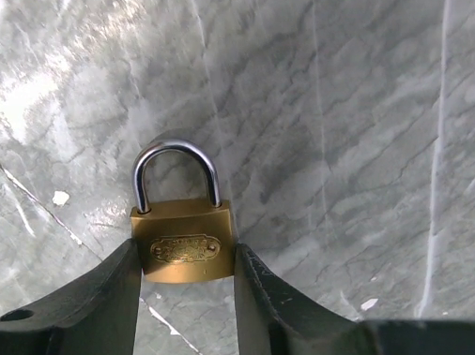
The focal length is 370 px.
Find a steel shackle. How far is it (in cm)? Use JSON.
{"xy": [161, 146], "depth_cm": 12.6}
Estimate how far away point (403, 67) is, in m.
0.116
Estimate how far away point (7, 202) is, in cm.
14.2
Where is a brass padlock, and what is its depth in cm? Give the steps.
Position in the image: (184, 236)
Opposite edges: (130, 217), (228, 205)
Size in the image = sqrt((228 - 130)^2 + (217 - 205)^2) = 99 px
Real size ≈ 3.6 cm
Distance from the camera = focal length * real size / size in the image = 370 * 3.6 / 99 = 13.5 cm
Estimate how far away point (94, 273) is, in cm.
10.4
